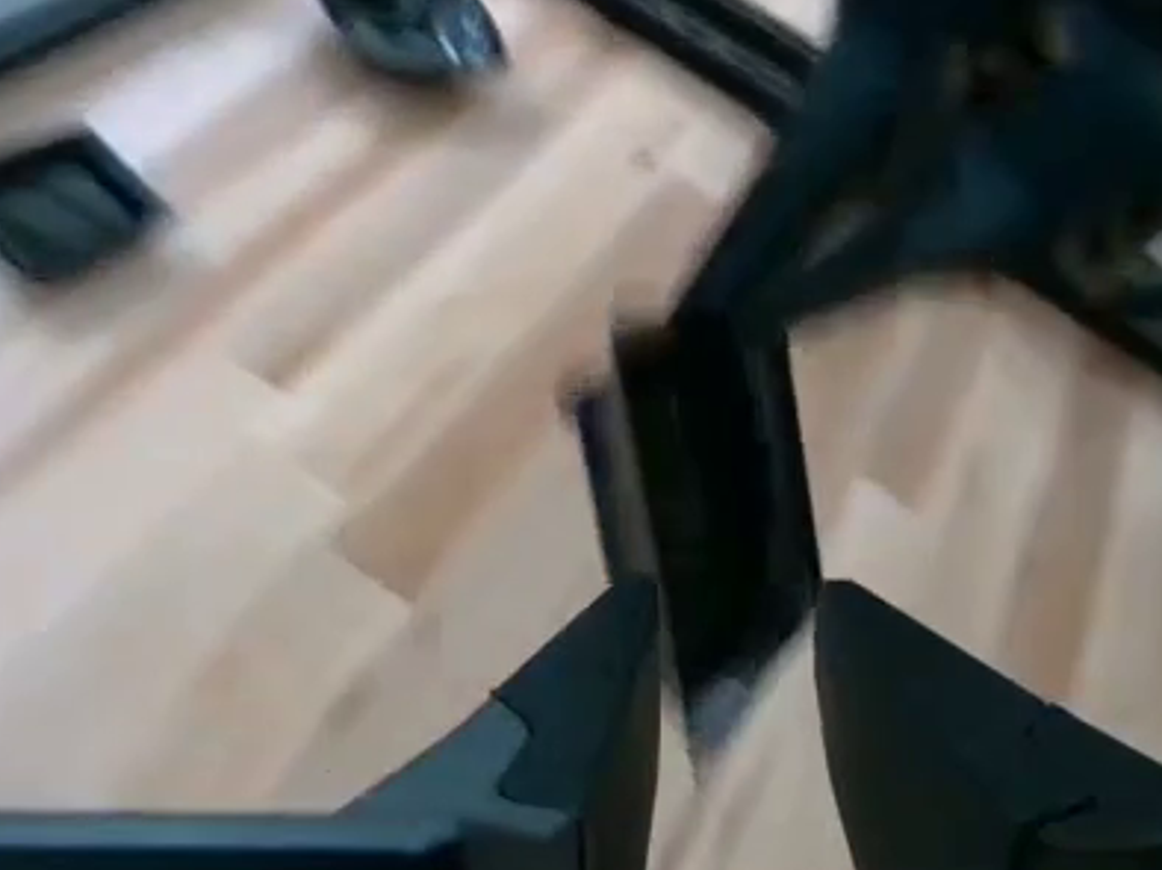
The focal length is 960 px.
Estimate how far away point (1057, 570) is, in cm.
46.7
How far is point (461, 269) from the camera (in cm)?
44.0
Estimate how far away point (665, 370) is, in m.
0.143
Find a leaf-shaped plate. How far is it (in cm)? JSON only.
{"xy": [414, 25], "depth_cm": 49.0}
